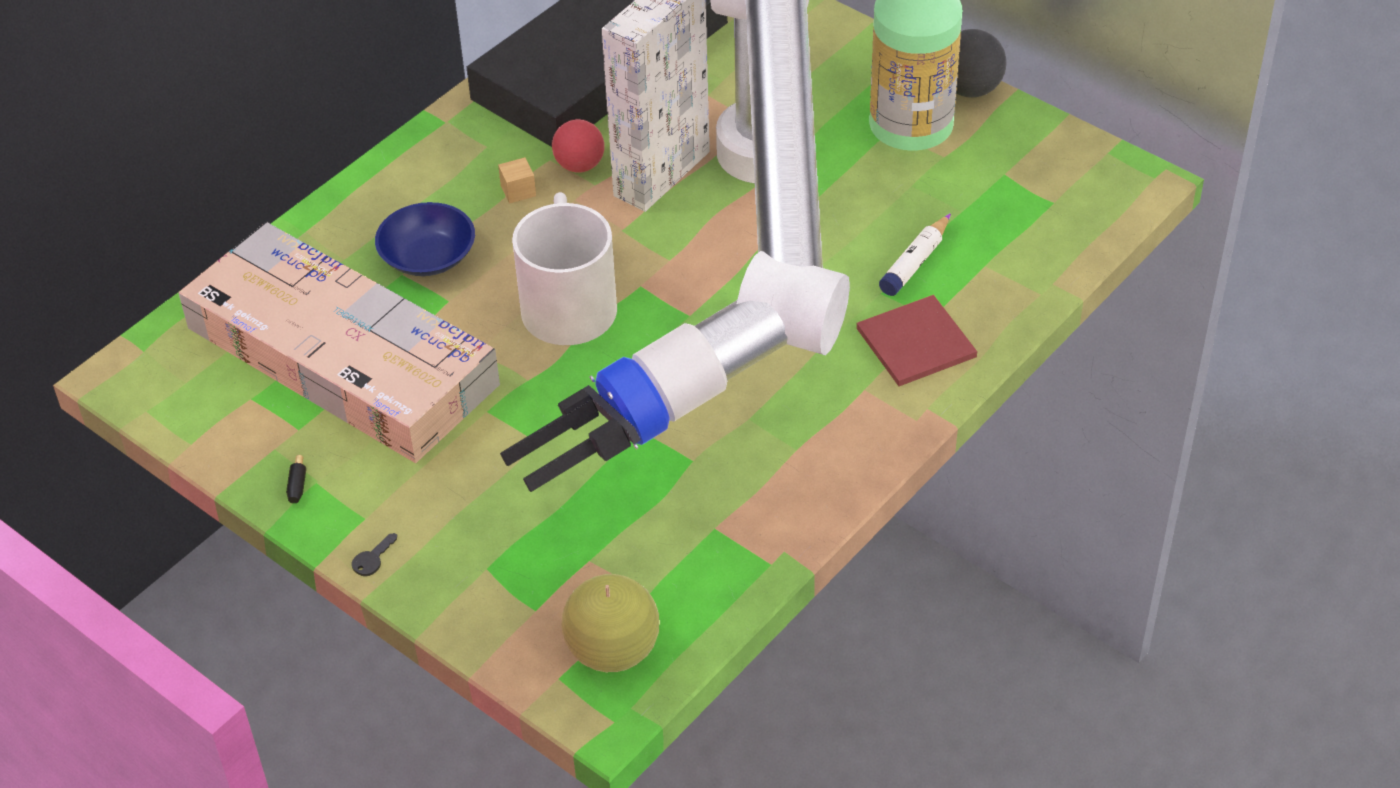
Q: How far is the surface at [314, 307] from me, looking through this camera?
A: 172 centimeters.
Q: Which has the larger distance to the camera, the surface at [820, 330] or the bowl at [425, 238]?
A: The bowl at [425, 238].
Q: Kindly provide the distance between the tile at [916, 340] and the box at [341, 340].
A: 43 centimeters.
Q: Let me know the depth of the box at [341, 340].
A: 169 centimeters.
Q: distance from camera to the tile at [916, 340]?
A: 173 centimeters.
Q: Okay, the surface at [1163, 338] versus the surface at [428, 338]: which one's closer to the camera?
A: The surface at [428, 338].
Q: Is the mug at [565, 292] nearer than 400 centimeters to the camera or not?
A: Yes.
